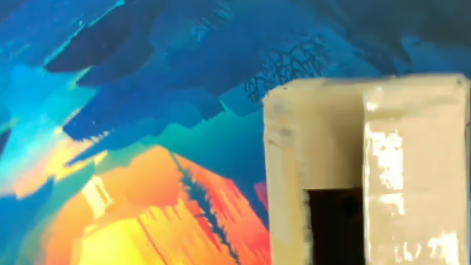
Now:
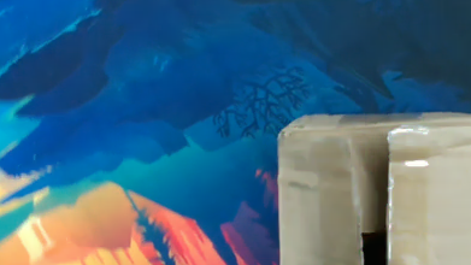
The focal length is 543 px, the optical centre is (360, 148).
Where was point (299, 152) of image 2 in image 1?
[279, 113]
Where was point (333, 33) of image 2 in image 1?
out of view
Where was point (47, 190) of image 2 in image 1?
[105, 153]
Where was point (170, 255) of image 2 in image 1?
[212, 212]
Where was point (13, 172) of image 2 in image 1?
[77, 137]
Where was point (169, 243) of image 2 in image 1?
[210, 201]
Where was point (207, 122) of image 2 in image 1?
[240, 89]
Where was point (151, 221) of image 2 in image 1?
[194, 180]
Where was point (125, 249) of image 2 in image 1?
[173, 207]
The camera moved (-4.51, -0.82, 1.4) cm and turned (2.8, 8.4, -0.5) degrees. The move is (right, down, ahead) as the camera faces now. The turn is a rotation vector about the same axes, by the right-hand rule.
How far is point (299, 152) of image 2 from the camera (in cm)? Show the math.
Same point in image 1: (279, 113)
Lens distortion: small
With the camera's turn undone = (279, 113) rotated by (-2.8, -8.4, 0.5) degrees = (196, 138)
Disparity in x = 196 - 299 = -103 px
Pixels from centre = 196 - 360 = -164 px
Depth = (focal length * move right - pixels from centre * move ahead) / disparity = (543 * (-4.51) - (-164) * 1.4) / (-103) = (-2448.93 - (-229.6)) / (-103) = -2219.33 / (-103) = 21.5 cm
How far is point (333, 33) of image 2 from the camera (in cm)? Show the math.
Same point in image 1: out of view, so can't triangulate
Depth ~ 40.9 cm
